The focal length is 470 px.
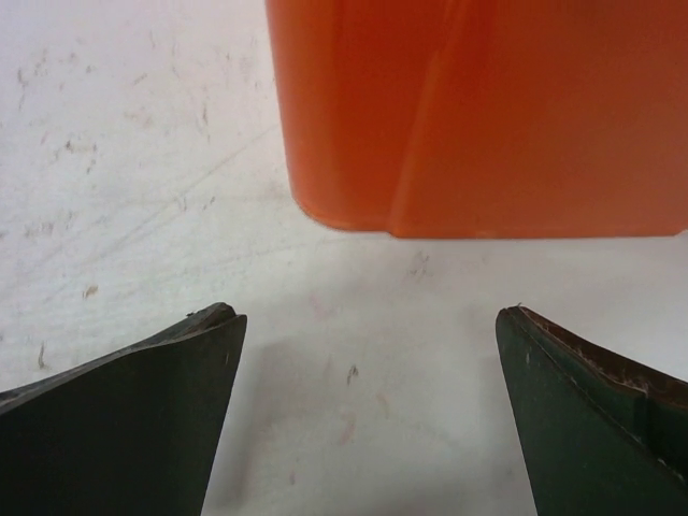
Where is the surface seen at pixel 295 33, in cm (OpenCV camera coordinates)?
(-1.3, -5.9, 12.3)

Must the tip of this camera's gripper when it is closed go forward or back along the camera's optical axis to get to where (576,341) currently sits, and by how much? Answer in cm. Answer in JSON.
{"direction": "back", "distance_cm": 4.3}

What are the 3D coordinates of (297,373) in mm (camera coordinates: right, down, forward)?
(-17, 44, 178)

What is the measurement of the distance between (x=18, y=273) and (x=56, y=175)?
0.047 m

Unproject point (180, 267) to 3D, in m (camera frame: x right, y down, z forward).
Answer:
(-0.066, 0.004, 0.196)

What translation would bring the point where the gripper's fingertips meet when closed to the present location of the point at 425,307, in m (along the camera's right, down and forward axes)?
(0.026, 0.003, 0.045)

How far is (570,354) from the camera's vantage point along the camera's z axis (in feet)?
0.316

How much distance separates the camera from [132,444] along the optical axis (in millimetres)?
86

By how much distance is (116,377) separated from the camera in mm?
88

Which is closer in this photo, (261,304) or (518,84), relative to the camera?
(518,84)

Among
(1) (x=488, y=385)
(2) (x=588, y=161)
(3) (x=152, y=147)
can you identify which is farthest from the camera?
(3) (x=152, y=147)

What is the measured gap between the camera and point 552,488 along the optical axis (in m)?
0.104

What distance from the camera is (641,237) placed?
0.220m

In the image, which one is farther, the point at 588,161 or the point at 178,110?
the point at 178,110

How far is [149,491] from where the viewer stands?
9.3 cm

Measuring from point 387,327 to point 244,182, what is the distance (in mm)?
93

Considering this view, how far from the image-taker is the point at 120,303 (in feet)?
0.612

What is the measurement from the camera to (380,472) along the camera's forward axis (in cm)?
16.4

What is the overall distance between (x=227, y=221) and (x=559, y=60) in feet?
0.473

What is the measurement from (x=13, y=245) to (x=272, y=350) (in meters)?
0.113

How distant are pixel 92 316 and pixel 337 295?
0.093 meters

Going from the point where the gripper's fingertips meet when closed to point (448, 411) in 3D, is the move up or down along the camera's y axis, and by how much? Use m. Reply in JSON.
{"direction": "down", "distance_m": 0.040}

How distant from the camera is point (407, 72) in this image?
0.397ft

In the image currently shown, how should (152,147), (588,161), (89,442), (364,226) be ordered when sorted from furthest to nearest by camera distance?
(152,147) → (364,226) → (588,161) → (89,442)

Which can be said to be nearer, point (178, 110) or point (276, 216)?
point (276, 216)

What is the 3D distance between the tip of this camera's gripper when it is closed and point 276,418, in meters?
0.056

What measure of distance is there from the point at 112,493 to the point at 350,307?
121 millimetres
